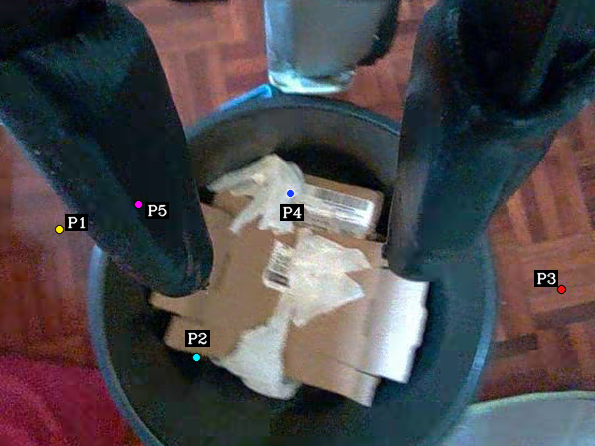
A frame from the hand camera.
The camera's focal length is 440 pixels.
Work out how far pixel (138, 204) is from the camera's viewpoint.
Estimated at 66 millimeters.
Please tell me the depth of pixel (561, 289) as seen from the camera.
I'd say 618 millimeters.
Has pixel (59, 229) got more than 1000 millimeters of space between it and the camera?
No.
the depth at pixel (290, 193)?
Looks like 414 millimeters.
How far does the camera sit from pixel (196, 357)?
406 millimeters or so.
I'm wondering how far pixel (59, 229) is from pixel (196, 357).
I get 298 millimeters.
